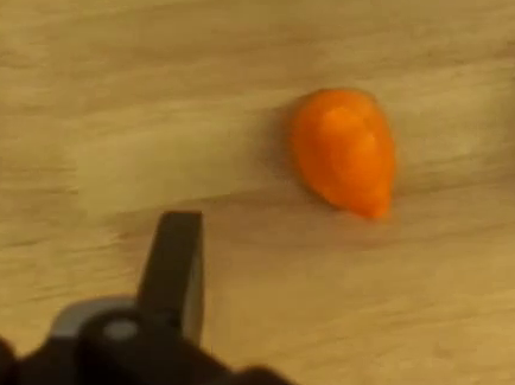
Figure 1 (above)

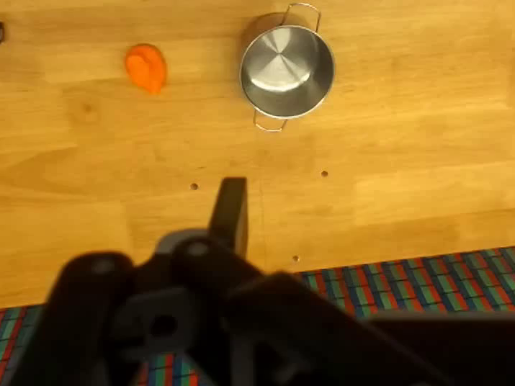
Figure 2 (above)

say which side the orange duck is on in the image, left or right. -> Left.
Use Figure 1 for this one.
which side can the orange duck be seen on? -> Right.
